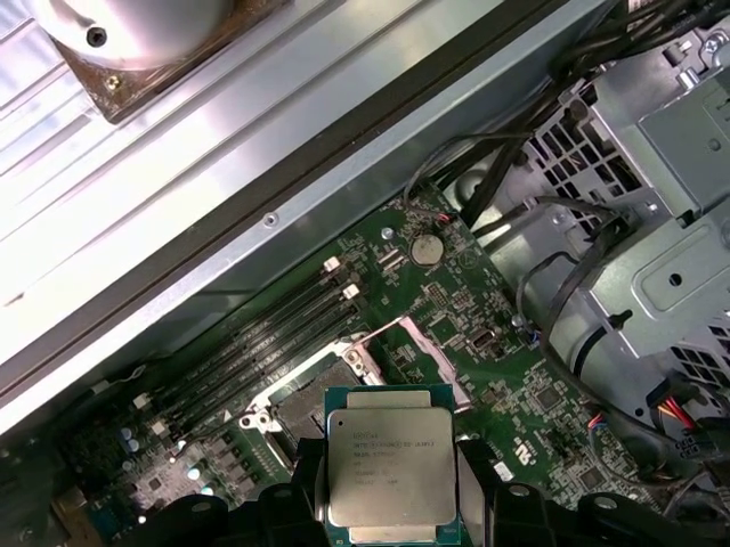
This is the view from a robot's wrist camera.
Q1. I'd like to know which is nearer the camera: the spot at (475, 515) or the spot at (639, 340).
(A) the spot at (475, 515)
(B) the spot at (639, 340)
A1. A

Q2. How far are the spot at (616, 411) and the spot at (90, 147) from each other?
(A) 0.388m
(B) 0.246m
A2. A

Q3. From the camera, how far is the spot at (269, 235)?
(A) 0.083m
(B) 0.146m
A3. B

